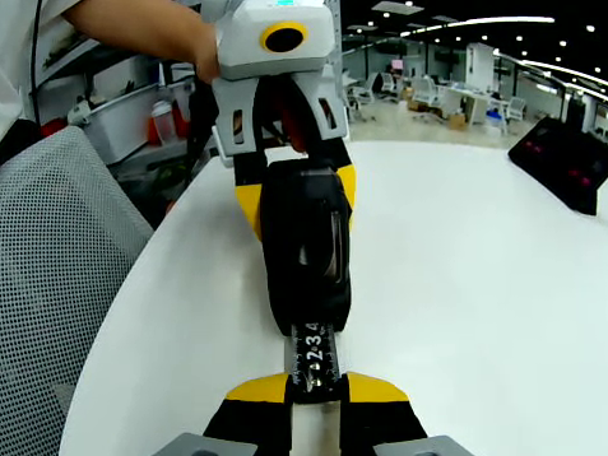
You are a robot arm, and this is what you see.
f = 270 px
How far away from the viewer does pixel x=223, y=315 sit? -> The camera sees pixel x=223, y=315 at a depth of 6.8 inches.
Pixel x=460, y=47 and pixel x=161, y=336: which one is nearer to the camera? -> Comparing pixel x=460, y=47 and pixel x=161, y=336, the smaller distance from the camera belongs to pixel x=161, y=336.
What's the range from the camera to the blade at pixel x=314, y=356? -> In this image, the depth of the blade at pixel x=314, y=356 is roughly 4.9 inches.
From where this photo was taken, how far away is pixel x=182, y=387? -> In this image, the depth of pixel x=182, y=387 is roughly 4.9 inches.
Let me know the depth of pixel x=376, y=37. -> The range from the camera to pixel x=376, y=37 is 176.3 inches.
